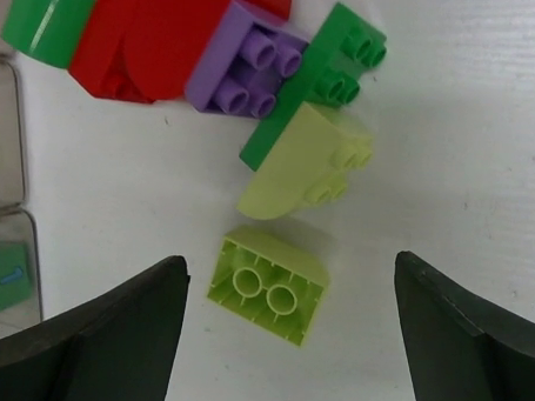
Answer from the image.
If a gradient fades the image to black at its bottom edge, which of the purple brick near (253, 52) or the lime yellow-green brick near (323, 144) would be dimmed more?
the lime yellow-green brick

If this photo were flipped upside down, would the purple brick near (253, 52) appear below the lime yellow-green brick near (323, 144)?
yes

